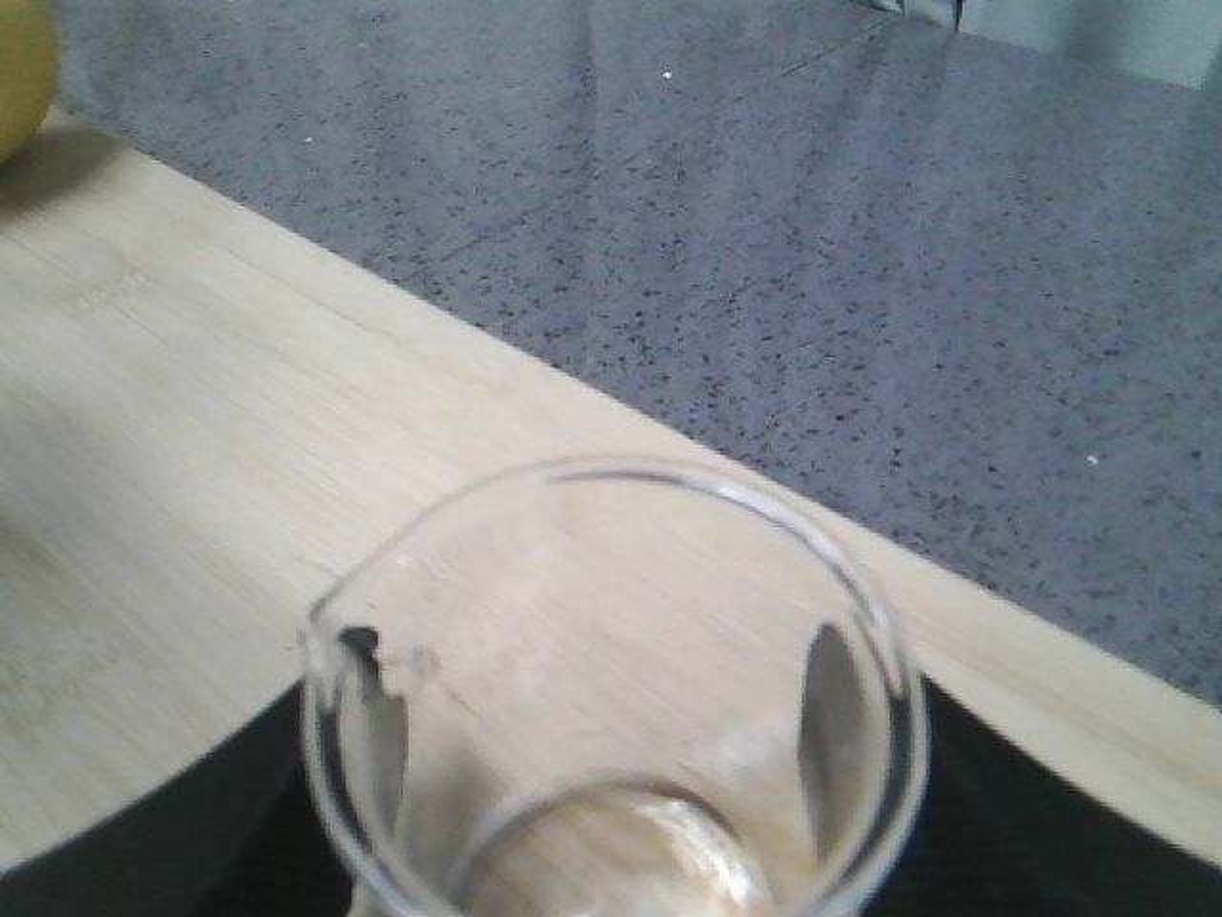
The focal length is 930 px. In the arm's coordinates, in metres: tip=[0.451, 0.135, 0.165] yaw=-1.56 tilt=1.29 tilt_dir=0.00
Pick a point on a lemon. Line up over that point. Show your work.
Lemon: pixel (21, 79)
Going straight down, the gripper lands at: (623, 789)
Offset right in the picture ≈ -0.153 m
Offset up in the picture ≈ 0.183 m
Picture right, in the arm's axes = (cos(yaw), sin(yaw)) = (cos(-1.56), sin(-1.56)) = (0.011, -1.000)
Picture up, in the arm's axes = (-sin(yaw), cos(yaw)) = (1.000, 0.011)
Move = offset right × picture right + offset up × picture up = -0.153 × (0.011, -1.000) + 0.183 × (1.000, 0.011) = (0.181, 0.155) m
Goal = tip + move = (0.451, 0.135) + (0.181, 0.155) = (0.632, 0.290) m
Distance to move = √(0.181² + 0.155²) = 0.238 m
Lined up already (within 0.02 m)? 0.238 ≥ 0.02, so no
